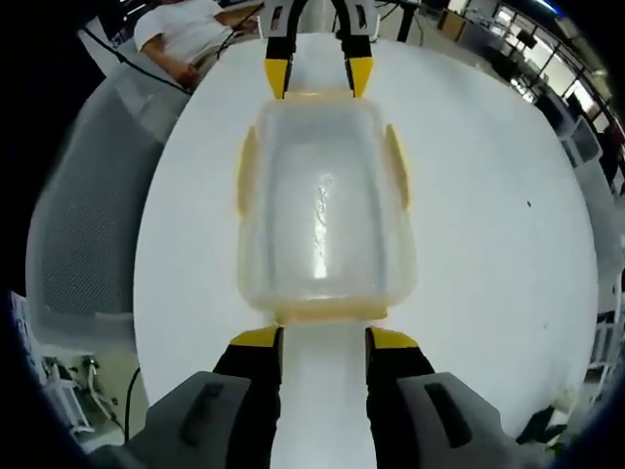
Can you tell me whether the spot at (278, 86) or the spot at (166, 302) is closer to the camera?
the spot at (278, 86)
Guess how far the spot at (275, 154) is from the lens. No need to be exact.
around 8 in
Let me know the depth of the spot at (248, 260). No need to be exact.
around 7 in
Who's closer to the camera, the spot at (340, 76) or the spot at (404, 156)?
the spot at (404, 156)
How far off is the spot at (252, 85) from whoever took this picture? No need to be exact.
around 10 in
